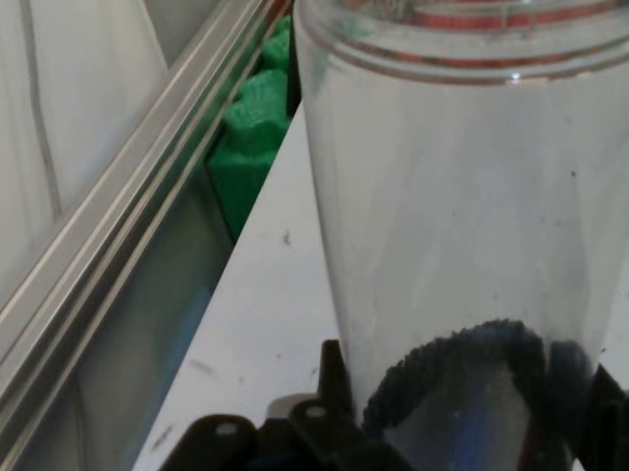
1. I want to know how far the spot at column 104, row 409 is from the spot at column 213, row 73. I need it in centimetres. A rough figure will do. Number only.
38
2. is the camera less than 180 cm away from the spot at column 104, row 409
yes
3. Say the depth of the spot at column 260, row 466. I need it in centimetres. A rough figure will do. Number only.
13
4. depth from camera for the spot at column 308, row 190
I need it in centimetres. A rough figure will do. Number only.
62
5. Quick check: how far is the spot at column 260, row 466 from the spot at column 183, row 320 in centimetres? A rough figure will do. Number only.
82
